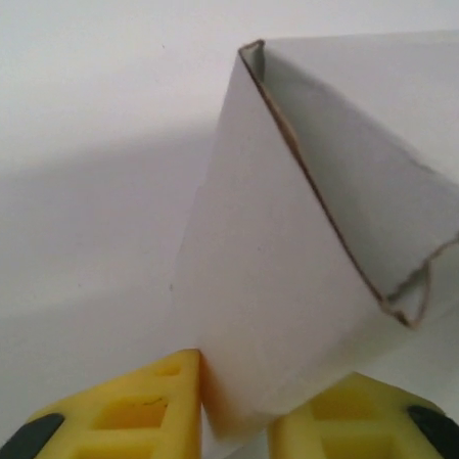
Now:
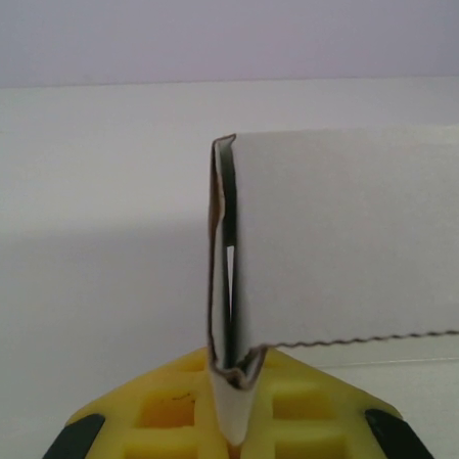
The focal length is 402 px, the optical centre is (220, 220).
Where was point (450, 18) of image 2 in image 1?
out of view
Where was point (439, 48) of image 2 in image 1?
out of view
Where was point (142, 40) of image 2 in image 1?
out of view
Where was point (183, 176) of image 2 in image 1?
out of view
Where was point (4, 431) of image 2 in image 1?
out of view
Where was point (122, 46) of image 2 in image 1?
out of view
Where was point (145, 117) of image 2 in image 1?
out of view
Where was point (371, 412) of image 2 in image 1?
on the gripper
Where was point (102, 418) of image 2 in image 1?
on the gripper
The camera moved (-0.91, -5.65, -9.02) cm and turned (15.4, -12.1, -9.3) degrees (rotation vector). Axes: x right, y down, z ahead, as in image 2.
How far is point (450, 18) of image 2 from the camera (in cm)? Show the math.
In image 1: out of view, so can't triangulate
Estimated depth: about 56.2 cm
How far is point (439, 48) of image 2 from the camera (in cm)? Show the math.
In image 1: out of view, so can't triangulate
Estimated depth: about 59.3 cm
